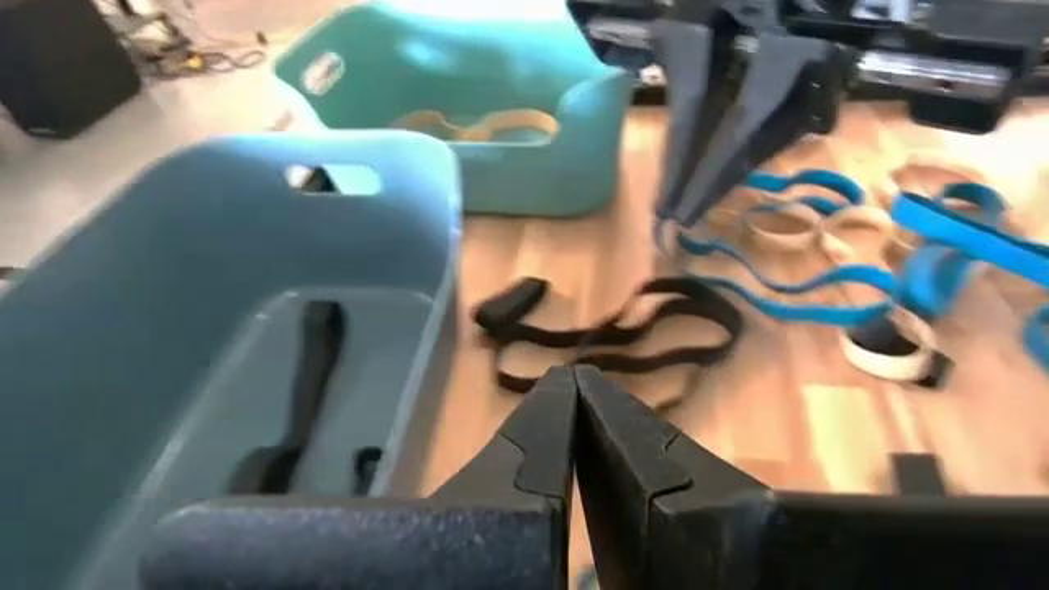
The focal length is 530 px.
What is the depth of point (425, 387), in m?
0.250
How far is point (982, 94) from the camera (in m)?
0.183
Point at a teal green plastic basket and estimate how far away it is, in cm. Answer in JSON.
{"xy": [464, 58], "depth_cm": 51.0}
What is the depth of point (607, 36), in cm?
26.5
